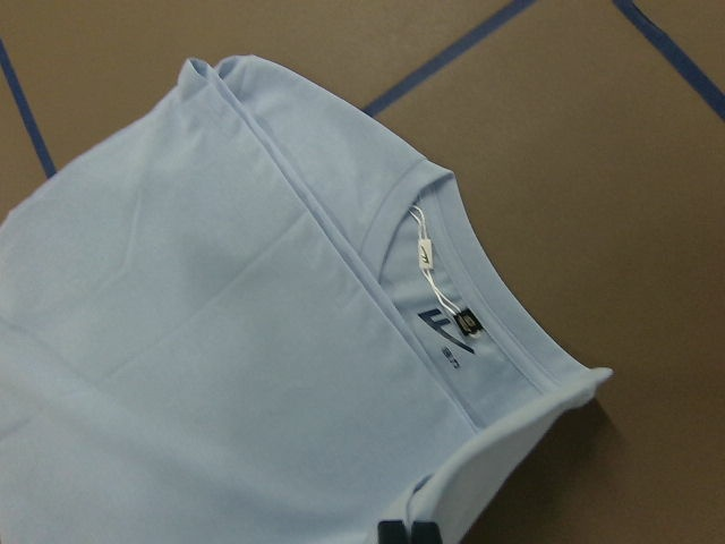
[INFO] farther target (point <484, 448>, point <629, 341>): point <629, 341>
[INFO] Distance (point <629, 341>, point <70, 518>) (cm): 36.9
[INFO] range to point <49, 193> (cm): 40.7
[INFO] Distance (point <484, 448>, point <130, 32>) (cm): 40.9
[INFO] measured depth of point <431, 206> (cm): 32.3
